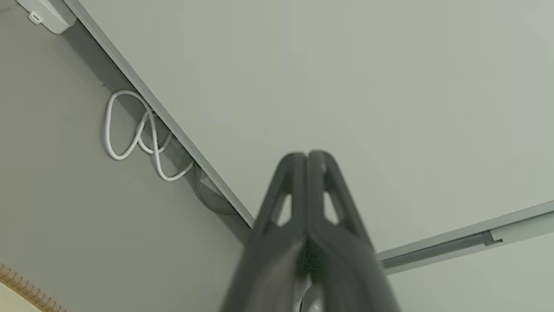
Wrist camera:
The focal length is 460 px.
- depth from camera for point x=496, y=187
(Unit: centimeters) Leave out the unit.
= 79.9
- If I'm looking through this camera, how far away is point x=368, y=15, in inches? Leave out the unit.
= 25.8
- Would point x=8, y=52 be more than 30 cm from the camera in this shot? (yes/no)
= yes
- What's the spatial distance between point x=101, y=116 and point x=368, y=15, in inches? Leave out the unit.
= 18.7
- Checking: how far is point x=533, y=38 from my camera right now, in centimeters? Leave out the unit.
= 63.1
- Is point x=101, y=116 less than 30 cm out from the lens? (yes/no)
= no
